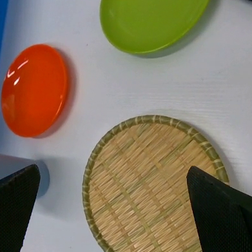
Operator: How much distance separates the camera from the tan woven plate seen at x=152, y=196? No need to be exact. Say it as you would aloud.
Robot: Twenty-nine centimetres.
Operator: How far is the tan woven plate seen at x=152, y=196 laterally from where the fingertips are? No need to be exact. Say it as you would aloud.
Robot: Right: four centimetres.
